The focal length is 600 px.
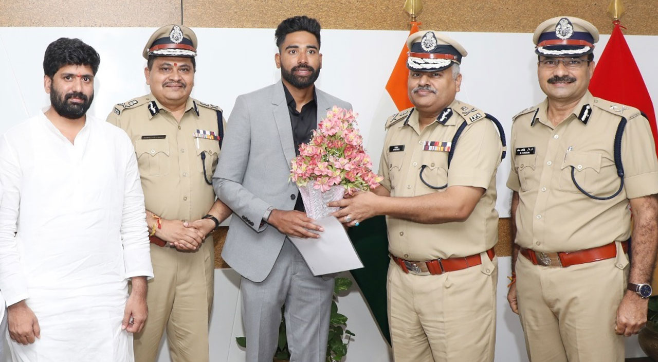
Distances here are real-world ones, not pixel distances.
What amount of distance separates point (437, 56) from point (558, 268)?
1.12 m

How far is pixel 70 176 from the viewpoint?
2373mm

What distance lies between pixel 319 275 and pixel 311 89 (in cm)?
91

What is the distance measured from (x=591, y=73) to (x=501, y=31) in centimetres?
127

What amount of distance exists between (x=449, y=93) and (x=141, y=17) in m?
1.99

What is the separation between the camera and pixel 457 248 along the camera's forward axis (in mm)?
2732

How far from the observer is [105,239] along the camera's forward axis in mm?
2447

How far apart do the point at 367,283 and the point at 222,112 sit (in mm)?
1311

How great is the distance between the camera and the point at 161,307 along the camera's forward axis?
294 cm

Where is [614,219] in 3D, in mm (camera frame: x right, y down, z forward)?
(1268, 170, 2666)

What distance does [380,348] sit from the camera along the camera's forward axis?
13.2ft

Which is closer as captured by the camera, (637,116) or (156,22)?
(637,116)

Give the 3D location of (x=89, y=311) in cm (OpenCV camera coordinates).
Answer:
(-95, 51, 237)

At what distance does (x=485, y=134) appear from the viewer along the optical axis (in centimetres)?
275

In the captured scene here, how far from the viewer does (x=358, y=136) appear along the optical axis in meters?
2.47

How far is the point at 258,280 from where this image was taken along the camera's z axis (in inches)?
109

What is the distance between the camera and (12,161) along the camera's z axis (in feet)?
7.55

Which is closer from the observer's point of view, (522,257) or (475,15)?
(522,257)

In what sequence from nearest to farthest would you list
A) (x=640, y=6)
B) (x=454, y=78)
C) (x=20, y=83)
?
(x=454, y=78) < (x=20, y=83) < (x=640, y=6)

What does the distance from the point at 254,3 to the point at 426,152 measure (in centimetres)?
162

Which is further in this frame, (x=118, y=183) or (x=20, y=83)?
(x=20, y=83)

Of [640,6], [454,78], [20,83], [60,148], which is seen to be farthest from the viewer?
[640,6]

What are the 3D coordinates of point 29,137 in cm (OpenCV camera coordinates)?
(-118, -17, 236)
